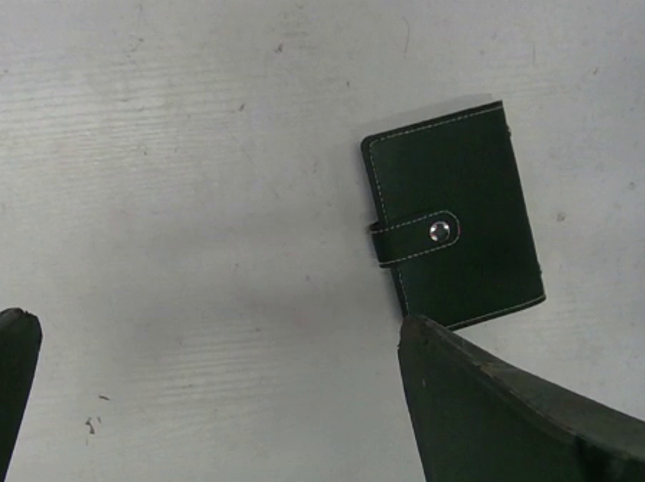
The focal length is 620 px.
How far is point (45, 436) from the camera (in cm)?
31.5
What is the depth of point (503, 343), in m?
0.334
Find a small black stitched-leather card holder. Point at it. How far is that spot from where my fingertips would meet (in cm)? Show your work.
Where the fingertips would meet: at (215, 326), depth: about 14.9 cm
Small black stitched-leather card holder: at (453, 230), depth: about 30.0 cm
Ahead = object depth - fingertip depth = 30.0 - 14.9 = 15.1 cm
Right of the fingertips: about 11.0 cm
Down from the fingertips: about -2.9 cm
Total distance = sqrt(ahead^2 + right^2 + down^2) = sqrt(15.1^2 + 11.0^2 + (-2.9)^2) = 18.9 cm
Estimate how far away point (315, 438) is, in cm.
32.9
